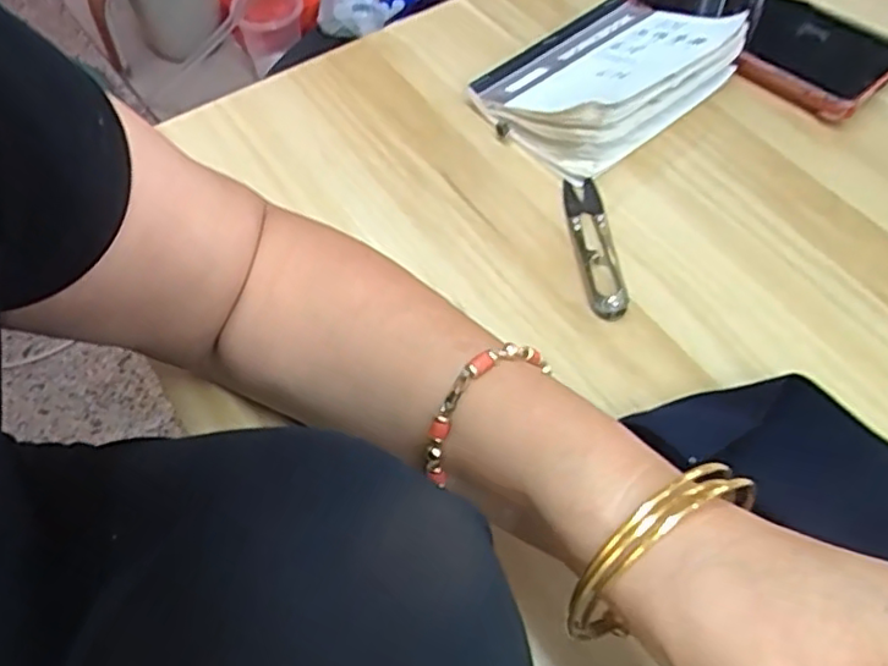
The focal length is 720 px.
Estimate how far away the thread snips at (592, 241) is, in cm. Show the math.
Endpoints: (574, 183), (612, 321)
Real size ≈ 7.7 cm
Apparent size = √((612 − 574)² + (321 − 183)²) = 143 px
Depth = focal length × real size ÷ apparent size = 720 × 7.7 ÷ 143 = 38.8 cm
